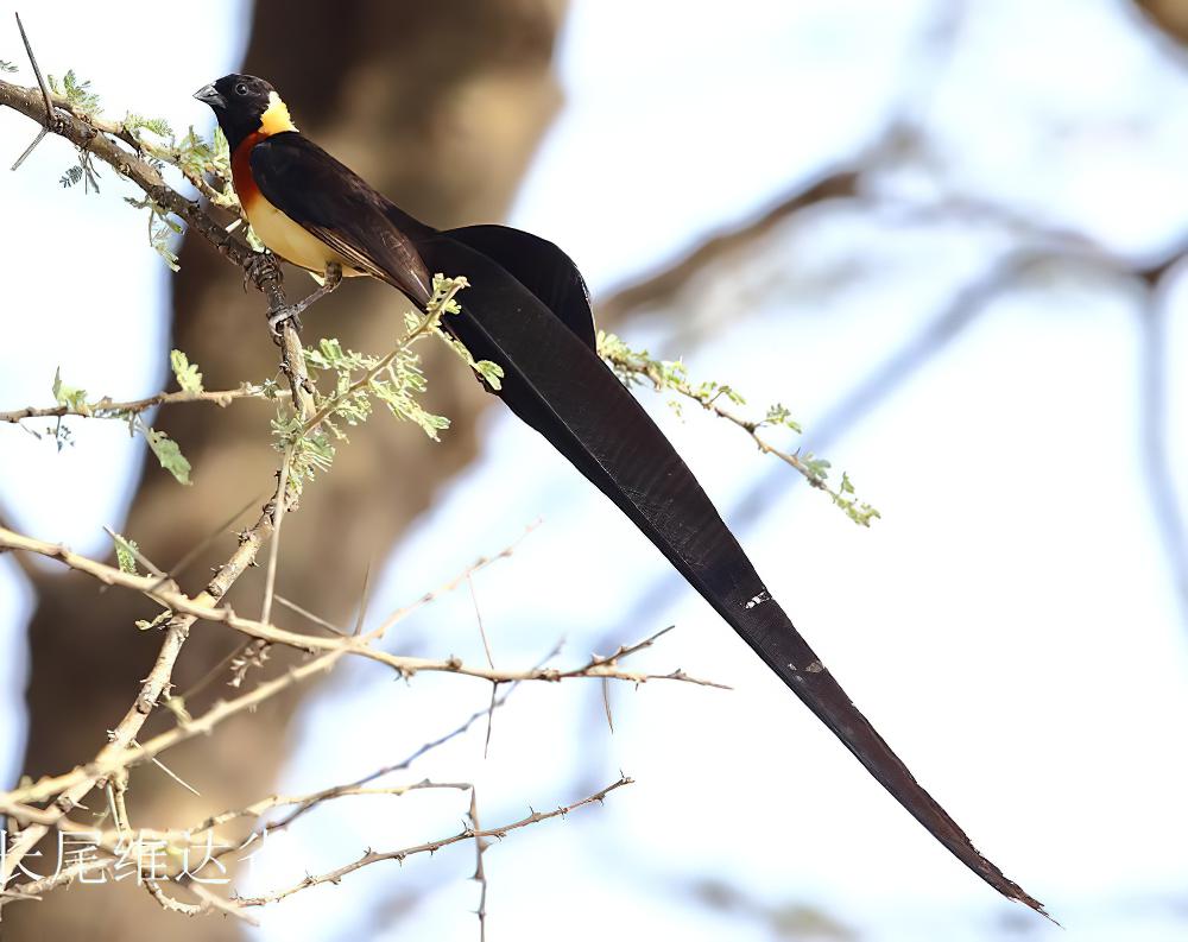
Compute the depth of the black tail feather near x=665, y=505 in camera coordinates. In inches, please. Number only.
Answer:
23.2
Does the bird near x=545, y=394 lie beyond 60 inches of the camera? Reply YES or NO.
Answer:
NO.
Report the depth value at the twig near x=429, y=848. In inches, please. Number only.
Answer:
22.7
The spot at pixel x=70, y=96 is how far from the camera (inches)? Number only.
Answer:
26.1
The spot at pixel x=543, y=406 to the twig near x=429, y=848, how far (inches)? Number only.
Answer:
5.5
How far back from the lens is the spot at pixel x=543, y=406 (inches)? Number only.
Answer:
23.7
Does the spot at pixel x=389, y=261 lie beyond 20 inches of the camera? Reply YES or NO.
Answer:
YES.
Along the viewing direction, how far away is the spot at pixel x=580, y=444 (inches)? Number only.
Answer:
23.5
